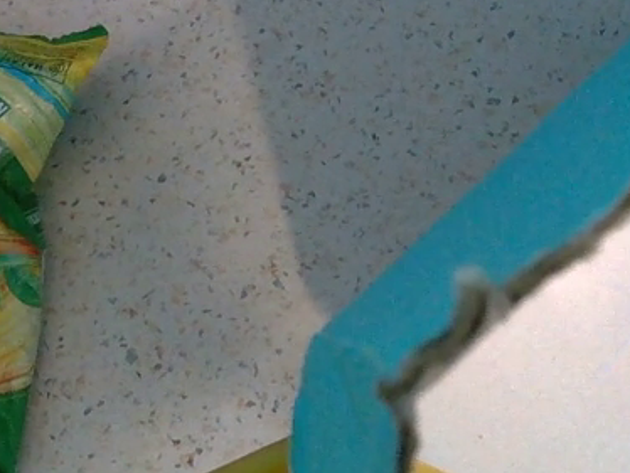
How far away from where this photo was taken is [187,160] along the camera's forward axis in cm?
23.6

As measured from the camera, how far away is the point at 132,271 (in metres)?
0.227

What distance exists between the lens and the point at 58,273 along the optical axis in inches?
8.98

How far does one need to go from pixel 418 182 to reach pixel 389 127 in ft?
0.076

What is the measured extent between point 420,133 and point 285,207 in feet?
0.179

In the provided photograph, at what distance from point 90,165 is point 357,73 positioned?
0.103m

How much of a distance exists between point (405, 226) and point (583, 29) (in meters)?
0.101

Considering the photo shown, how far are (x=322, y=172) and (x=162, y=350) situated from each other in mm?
82

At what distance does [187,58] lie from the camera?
9.68 inches

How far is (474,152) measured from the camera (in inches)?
9.06

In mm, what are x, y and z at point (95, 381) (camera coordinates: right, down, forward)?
(-73, 48, 218)

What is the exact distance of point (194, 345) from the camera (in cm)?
21.9

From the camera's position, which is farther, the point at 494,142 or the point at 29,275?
the point at 494,142

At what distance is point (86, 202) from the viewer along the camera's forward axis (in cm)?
23.4

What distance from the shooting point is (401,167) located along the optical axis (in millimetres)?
230

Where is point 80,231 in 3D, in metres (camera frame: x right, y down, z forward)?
(-0.083, -0.002, 0.231)

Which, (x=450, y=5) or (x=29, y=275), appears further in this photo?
(x=450, y=5)

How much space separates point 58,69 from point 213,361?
105mm

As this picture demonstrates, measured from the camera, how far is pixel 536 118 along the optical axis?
0.232m

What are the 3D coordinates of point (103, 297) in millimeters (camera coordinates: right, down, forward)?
(-72, 21, 225)
